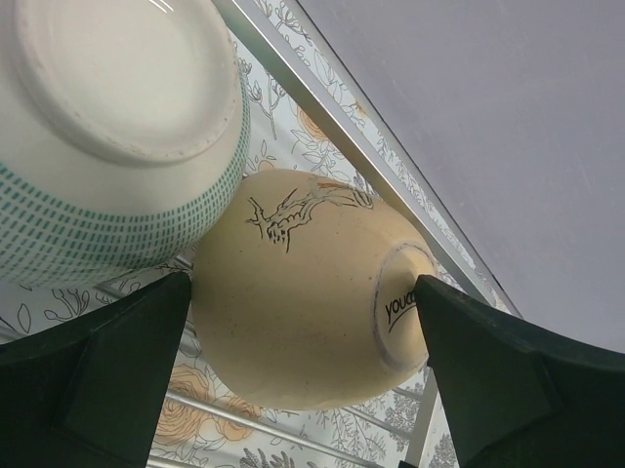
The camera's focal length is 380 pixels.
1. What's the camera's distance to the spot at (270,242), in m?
That's 0.130 m.
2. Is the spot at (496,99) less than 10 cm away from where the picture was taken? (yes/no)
no
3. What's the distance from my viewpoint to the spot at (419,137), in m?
Roughly 0.348 m from the viewpoint.
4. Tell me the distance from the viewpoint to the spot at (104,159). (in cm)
The depth is 8.6 cm.
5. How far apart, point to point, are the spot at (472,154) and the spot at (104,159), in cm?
Straight line: 32.8 cm.
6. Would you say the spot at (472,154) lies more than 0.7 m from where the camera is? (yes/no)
no
